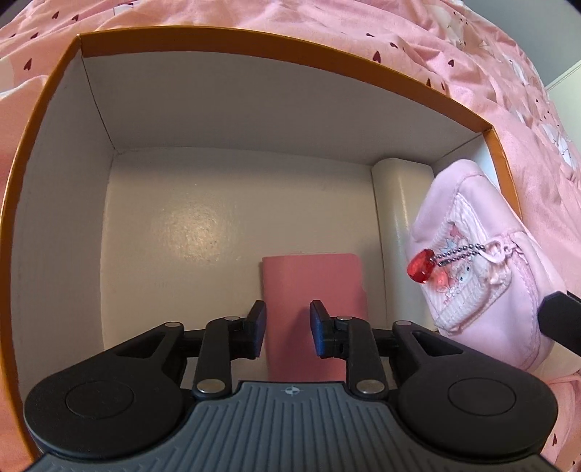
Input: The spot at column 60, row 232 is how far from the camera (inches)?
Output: 3.8 inches
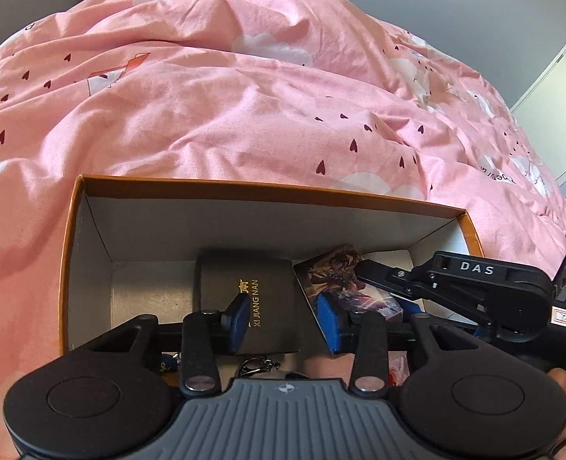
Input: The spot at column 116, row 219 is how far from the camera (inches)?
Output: 5.7 inches
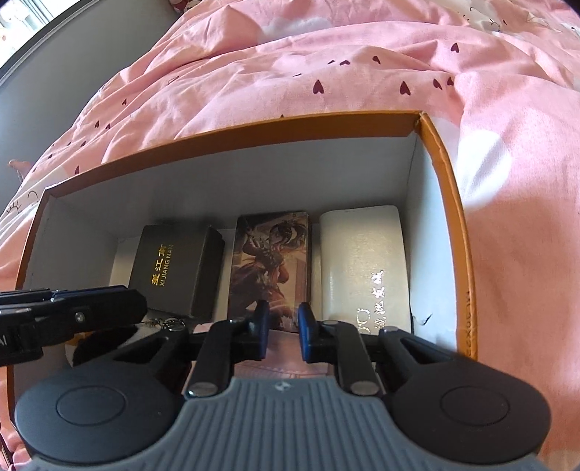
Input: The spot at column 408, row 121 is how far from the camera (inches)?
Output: 4.5 inches
